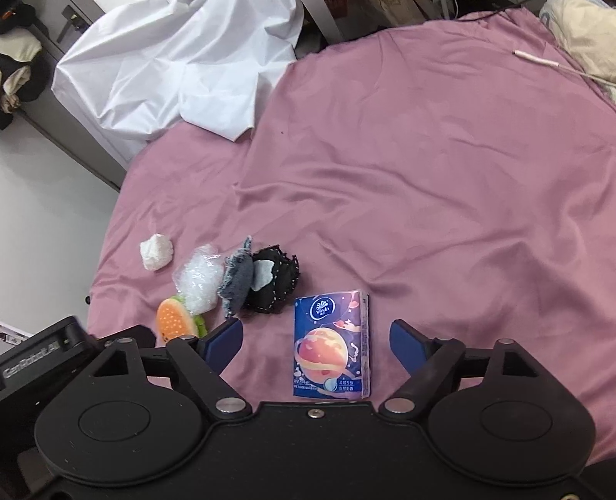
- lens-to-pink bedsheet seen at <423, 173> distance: 22.0 centimeters
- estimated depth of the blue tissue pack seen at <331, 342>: 17.6 centimeters
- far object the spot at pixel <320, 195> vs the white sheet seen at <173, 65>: The white sheet seen at <173, 65>
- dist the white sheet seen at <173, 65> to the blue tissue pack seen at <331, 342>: 68.3 centimeters
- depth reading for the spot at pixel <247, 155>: 32.1 centimeters
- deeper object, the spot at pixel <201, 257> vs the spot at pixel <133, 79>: The spot at pixel <133, 79>
